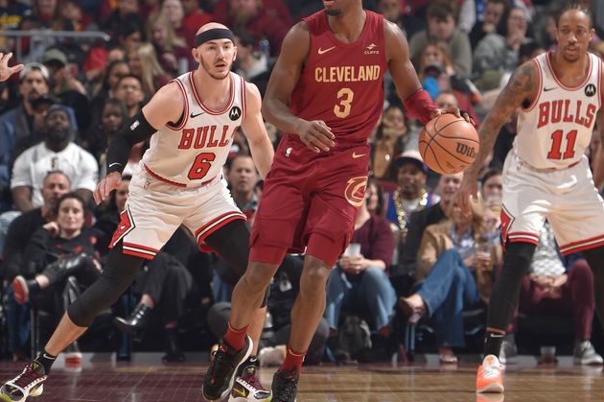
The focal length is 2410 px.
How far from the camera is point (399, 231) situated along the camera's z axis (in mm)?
21064

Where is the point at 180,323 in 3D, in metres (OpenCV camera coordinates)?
(-0.99, 1.00, 19.70)

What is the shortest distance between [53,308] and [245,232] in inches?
243

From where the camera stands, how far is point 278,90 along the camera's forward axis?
1173 centimetres

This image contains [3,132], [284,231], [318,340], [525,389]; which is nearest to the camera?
[284,231]

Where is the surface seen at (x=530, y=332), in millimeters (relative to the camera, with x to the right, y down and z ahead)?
(1856, 1066, 19598)

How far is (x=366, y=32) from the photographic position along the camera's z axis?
470 inches

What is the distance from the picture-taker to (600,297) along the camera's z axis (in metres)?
14.3

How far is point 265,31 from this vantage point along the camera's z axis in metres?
27.8

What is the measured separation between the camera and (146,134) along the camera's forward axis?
1276 cm

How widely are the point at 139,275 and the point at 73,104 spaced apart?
15.4 ft

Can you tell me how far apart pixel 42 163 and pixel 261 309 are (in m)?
8.53

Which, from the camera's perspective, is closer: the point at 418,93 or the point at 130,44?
the point at 418,93

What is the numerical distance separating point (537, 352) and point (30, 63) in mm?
6813

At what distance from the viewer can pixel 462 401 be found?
1321 cm

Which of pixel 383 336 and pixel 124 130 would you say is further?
pixel 383 336

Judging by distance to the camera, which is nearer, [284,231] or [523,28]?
[284,231]

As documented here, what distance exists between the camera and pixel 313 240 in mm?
11508

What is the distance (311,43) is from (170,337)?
7.97 meters

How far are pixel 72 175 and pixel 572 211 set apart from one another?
821 cm

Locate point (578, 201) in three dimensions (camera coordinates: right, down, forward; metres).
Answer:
(1.62, 0.00, 14.13)

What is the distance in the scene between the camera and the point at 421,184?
70.4ft

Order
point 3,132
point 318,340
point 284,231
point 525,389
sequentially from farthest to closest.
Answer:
1. point 3,132
2. point 318,340
3. point 525,389
4. point 284,231
